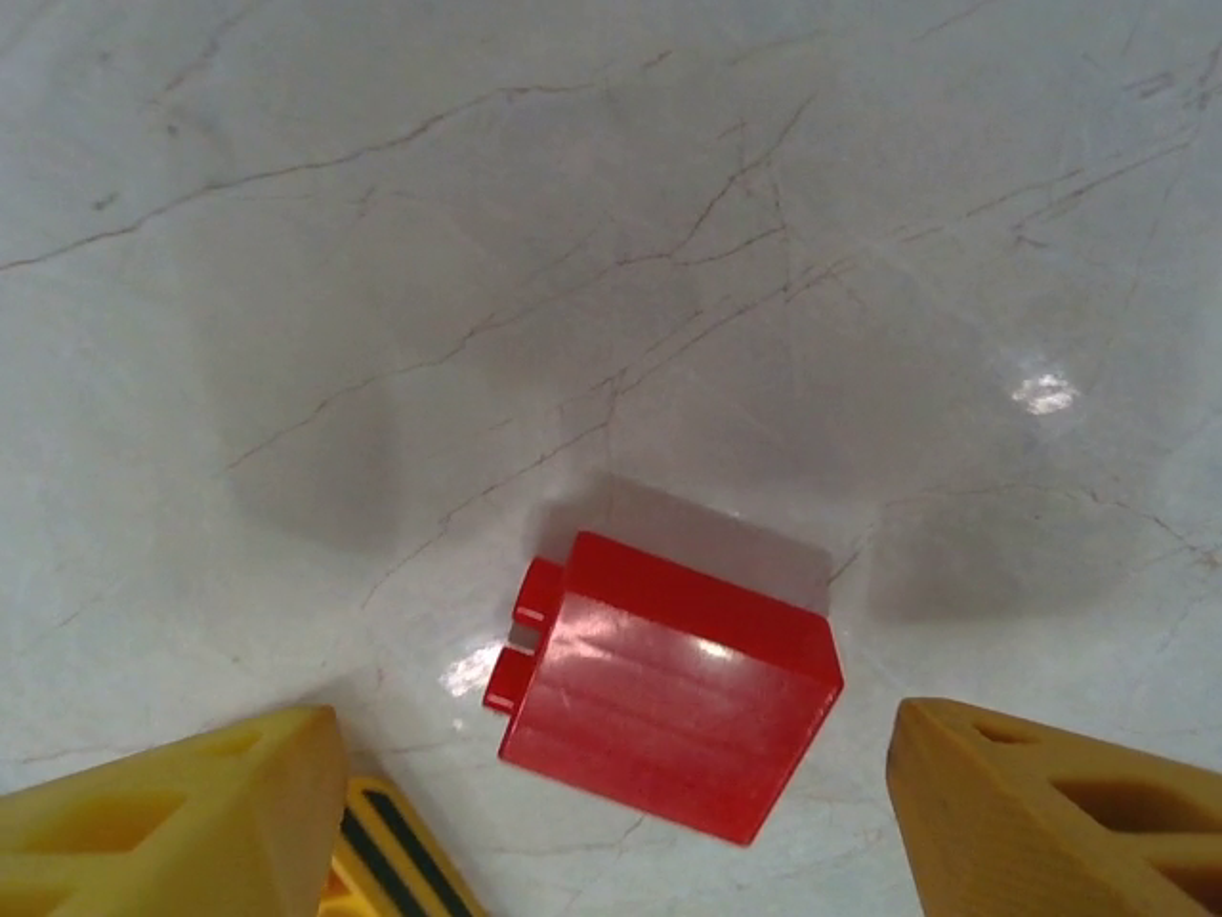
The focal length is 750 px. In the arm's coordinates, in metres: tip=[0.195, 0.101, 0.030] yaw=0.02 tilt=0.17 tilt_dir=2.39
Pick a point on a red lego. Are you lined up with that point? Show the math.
Red lego: at (669, 707)
Spot straight below the gripper: (620, 708)
Error right in the picture ≈ 0.006 m
Error up in the picture ≈ 0.000 m
Picture right, in the arm's axes = (cos(yaw), sin(yaw)) = (cos(0.02), sin(0.02)) = (1.000, 0.020)
Picture up, in the arm's axes = (-sin(yaw), cos(yaw)) = (-0.020, 1.000)
Move = error right · picture right + error up · picture up = 0.006 · (1.000, 0.020) + 0.000 · (-0.020, 1.000) = (0.006, 0.000) m
New position = tip + move = (0.195, 0.101) + (0.006, 0.000) = (0.201, 0.101) m
Length of the move = √(0.006² + 0.000²) = 0.006 m
Lined up (within 0.02 m)? 0.006 < 0.02, so yes
